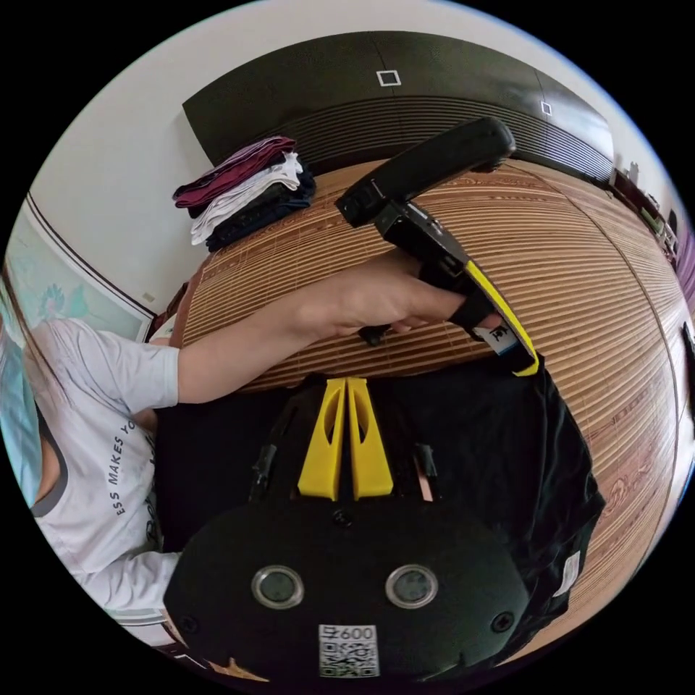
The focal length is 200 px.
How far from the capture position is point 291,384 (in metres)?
0.424

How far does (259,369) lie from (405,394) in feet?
0.894

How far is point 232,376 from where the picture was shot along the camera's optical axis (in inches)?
14.79

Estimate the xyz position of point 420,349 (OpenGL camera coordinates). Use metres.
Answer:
(0.136, 0.011, -0.374)

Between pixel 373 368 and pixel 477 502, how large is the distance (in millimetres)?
298

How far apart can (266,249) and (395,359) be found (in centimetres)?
58.7

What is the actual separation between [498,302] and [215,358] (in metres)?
0.482

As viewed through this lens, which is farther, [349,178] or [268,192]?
[349,178]

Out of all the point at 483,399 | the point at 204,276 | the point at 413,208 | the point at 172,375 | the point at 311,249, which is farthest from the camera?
the point at 204,276

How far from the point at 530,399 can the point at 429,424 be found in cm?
18.4

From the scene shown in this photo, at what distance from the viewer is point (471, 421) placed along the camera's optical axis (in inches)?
11.16

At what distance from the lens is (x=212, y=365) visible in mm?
367

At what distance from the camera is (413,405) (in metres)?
0.319

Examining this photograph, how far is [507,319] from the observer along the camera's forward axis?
8.01 inches

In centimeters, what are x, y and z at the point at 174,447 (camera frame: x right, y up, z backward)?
(-49.0, -26.0, -41.5)

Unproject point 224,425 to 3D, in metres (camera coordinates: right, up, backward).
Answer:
(-0.286, -0.161, -0.405)

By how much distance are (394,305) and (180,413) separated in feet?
2.077

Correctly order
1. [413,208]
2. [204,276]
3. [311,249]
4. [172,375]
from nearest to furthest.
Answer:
[413,208], [172,375], [311,249], [204,276]

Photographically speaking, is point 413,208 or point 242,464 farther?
point 242,464

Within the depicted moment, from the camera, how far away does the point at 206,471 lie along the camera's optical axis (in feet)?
1.190

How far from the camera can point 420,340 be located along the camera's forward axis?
1.247 ft

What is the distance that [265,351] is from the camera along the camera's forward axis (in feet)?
1.101

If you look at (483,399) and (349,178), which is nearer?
(483,399)
